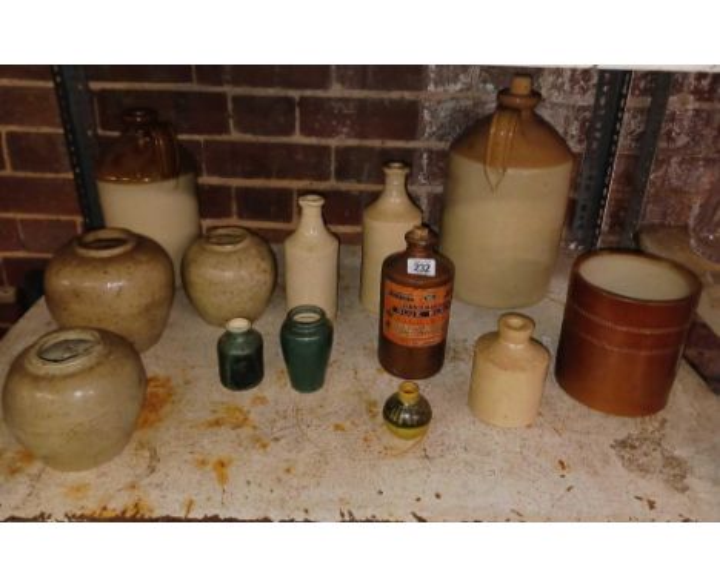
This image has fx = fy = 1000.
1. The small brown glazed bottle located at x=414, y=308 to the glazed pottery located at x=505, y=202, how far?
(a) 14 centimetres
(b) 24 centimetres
(b) 24 centimetres
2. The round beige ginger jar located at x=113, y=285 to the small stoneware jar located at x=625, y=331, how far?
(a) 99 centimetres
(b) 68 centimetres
(b) 68 centimetres
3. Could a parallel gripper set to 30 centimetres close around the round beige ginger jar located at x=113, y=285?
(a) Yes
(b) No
(a) Yes
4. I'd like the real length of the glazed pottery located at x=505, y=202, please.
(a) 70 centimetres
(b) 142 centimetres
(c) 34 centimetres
(c) 34 centimetres
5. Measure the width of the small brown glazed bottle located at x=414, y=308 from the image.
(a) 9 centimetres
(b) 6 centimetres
(a) 9 centimetres
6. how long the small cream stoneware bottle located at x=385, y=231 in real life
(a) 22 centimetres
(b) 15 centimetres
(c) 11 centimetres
(a) 22 centimetres
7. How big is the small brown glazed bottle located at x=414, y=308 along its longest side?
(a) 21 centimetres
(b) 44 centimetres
(a) 21 centimetres
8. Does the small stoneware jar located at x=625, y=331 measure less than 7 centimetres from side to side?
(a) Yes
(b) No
(b) No
